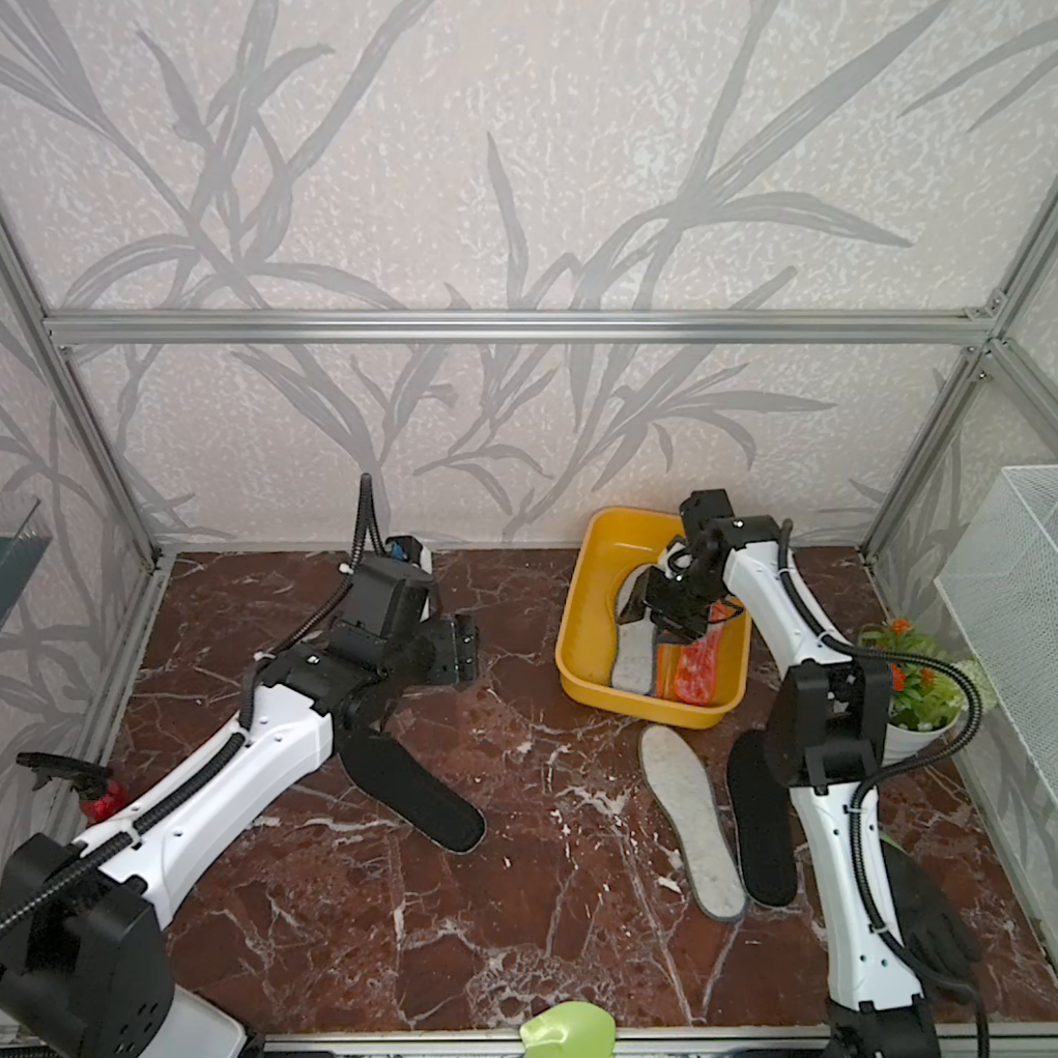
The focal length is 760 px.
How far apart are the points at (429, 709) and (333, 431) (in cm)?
42.2
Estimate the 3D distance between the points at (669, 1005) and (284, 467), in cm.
87.4
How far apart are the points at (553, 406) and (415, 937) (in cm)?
71.0
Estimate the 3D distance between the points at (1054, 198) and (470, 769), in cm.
93.5
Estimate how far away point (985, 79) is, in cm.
77.6
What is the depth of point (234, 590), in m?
1.184
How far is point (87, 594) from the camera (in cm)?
111.2
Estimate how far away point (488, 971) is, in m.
0.829
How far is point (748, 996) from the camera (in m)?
0.810
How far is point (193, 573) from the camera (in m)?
1.201
